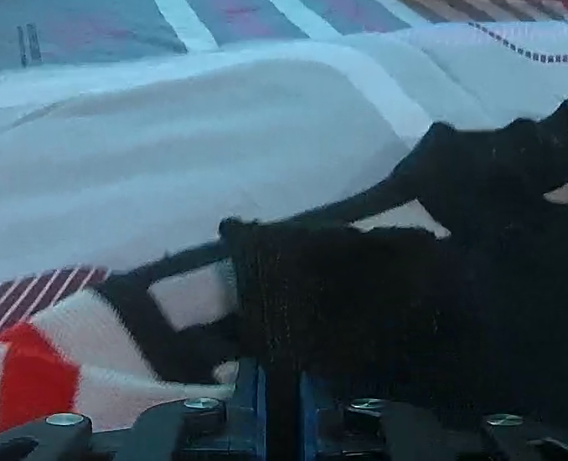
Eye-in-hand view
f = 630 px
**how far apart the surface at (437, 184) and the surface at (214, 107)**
10.5 centimeters

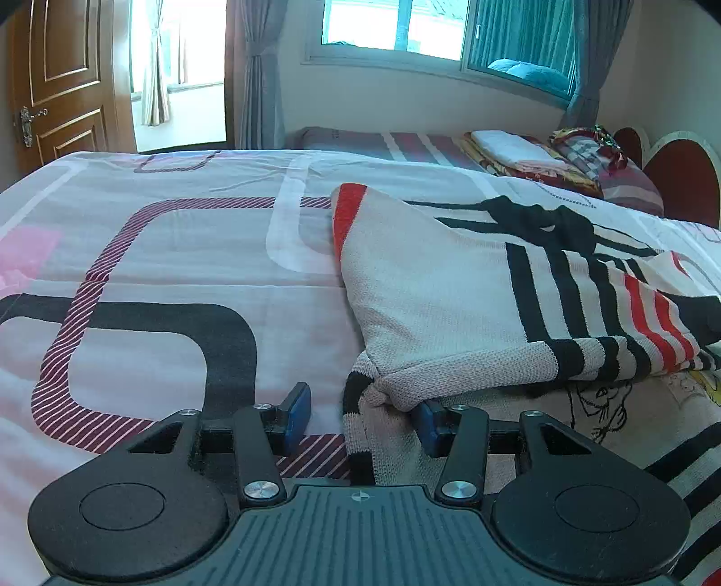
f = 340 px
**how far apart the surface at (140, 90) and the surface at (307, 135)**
248.0 centimeters

